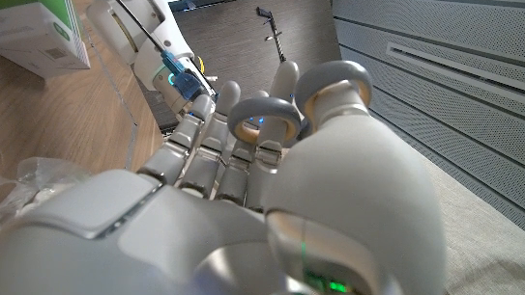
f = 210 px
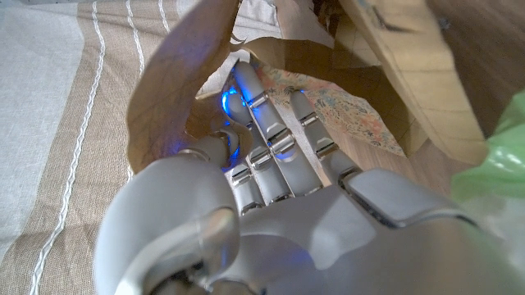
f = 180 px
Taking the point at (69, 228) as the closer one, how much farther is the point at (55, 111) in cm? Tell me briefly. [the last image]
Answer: It's 10 cm deeper.
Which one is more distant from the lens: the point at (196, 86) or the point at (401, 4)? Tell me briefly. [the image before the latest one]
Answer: the point at (401, 4)
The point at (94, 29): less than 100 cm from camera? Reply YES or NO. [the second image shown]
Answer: YES
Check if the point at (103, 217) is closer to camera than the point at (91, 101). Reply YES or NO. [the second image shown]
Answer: YES
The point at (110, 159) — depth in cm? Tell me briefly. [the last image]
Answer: I'd say 39 cm.
